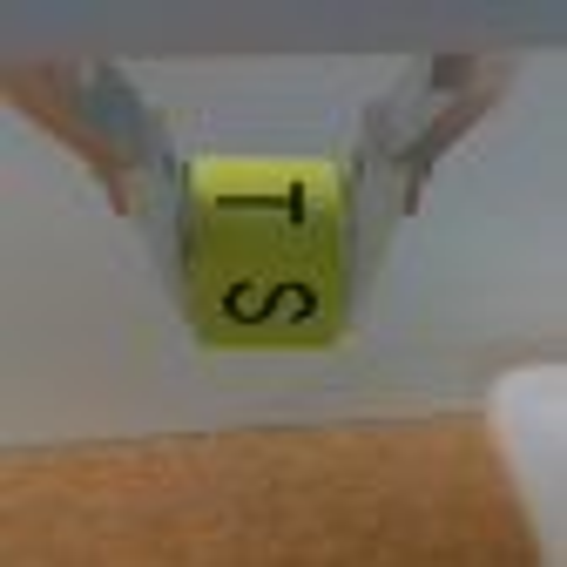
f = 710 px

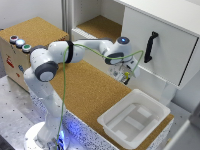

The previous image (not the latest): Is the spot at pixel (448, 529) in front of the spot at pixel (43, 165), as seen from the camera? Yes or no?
No
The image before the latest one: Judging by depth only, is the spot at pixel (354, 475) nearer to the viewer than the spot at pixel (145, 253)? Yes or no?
No
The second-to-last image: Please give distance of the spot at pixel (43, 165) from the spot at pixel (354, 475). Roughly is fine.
roughly 222 mm
